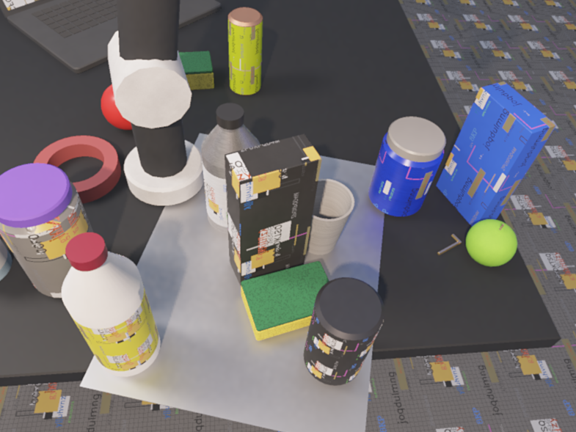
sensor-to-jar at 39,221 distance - 46.7 centimeters
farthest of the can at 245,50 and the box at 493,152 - the can
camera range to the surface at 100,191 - 66.4 centimeters
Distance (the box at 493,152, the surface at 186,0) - 71.0 centimeters
